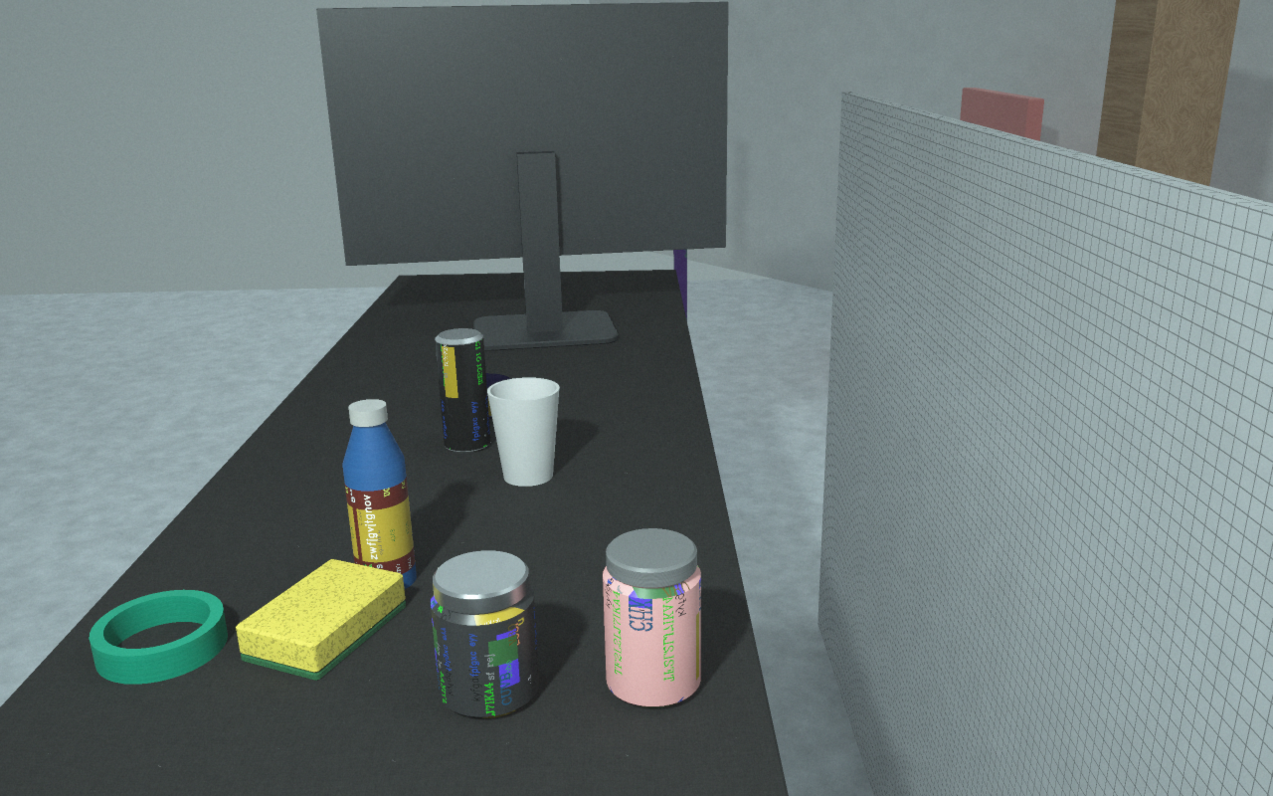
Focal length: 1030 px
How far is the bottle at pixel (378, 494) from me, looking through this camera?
33.3 in from the camera.

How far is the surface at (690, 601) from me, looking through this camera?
27.6 in from the camera.

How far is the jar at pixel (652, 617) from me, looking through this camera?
27.2 in from the camera.

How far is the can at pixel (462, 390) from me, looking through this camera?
44.8 in from the camera.

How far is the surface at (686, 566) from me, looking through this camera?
27.3 in from the camera.

